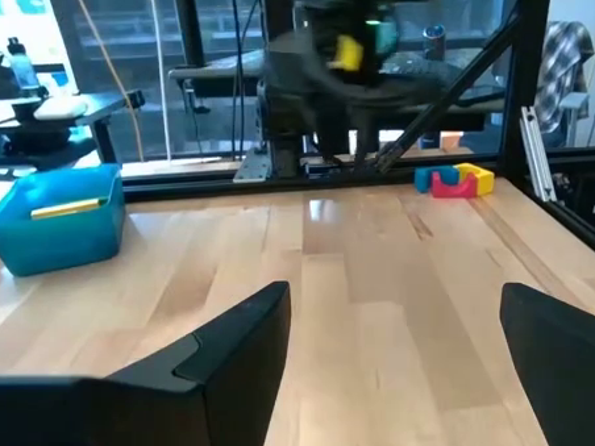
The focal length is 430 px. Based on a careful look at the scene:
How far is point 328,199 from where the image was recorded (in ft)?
2.077

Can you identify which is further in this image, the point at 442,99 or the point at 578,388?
the point at 442,99

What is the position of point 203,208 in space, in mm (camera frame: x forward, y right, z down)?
(640, -135, -21)

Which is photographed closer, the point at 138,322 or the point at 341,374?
the point at 341,374

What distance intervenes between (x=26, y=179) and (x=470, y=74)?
2.117ft

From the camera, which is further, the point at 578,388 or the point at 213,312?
the point at 213,312

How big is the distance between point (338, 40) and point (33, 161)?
2.821 meters

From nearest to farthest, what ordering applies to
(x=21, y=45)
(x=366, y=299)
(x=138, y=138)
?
1. (x=366, y=299)
2. (x=21, y=45)
3. (x=138, y=138)

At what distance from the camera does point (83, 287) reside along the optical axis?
0.476 m

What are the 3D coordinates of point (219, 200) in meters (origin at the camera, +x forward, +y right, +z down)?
(0.662, -0.116, -0.034)

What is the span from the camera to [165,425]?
0.170ft

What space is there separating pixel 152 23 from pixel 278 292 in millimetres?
3472

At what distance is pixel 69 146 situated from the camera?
2.707 meters

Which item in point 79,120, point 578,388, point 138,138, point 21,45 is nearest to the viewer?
point 578,388

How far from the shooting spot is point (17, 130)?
184.7 centimetres

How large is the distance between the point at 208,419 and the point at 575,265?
472mm

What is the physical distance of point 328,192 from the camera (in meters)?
0.654

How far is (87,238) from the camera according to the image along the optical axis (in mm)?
510

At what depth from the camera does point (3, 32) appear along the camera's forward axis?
3153mm

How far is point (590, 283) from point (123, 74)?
135.31 inches

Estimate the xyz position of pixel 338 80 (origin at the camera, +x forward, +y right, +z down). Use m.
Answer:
(0.361, 0.036, -0.120)

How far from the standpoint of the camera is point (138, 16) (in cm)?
310.0

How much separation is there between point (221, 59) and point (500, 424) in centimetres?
106.8
